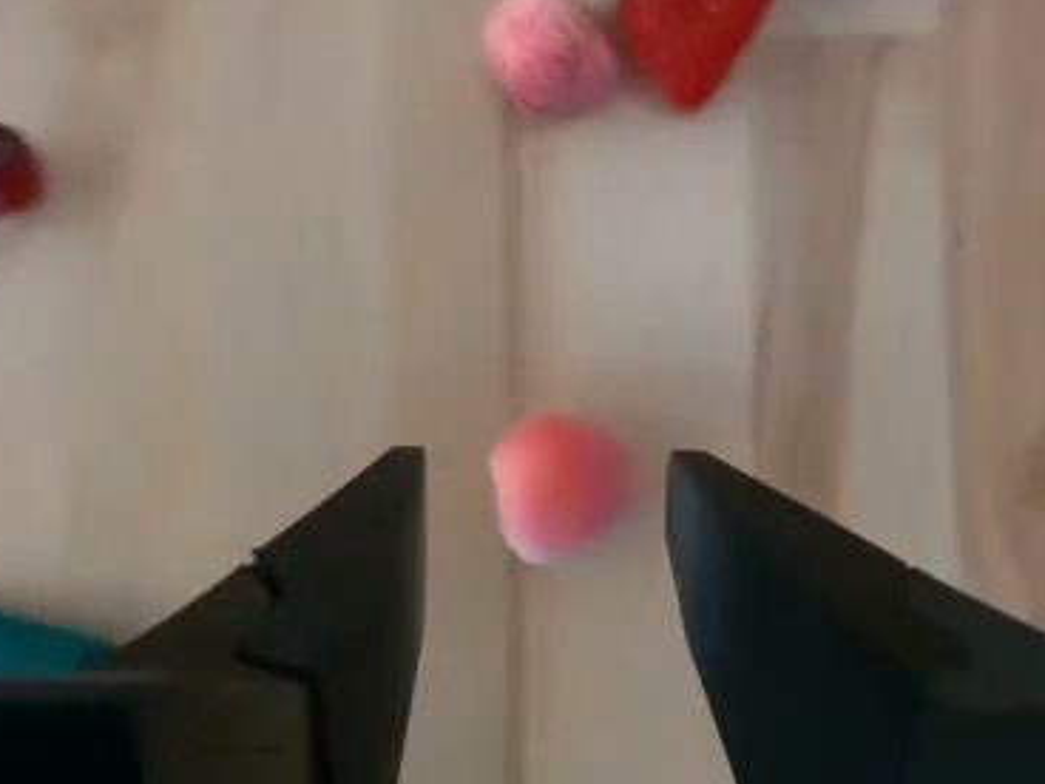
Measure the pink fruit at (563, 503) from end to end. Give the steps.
Physical span ~ 2.9 cm
Endpoints: (550, 417), (572, 554)
Span in the image = sqrt((572 - 550)**2 + (554 - 417)**2) = 139 px
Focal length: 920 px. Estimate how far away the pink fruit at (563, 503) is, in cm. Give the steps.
Distance = focal length * physical span / span in the image = 920 * 2.9 / 139 = 19.2 cm
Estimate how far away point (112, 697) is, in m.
0.035
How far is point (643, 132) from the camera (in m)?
0.214
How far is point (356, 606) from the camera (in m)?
0.069
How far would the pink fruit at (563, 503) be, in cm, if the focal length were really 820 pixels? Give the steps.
Distance = focal length * physical span / span in the image = 820 * 2.9 / 139 = 17.1 cm
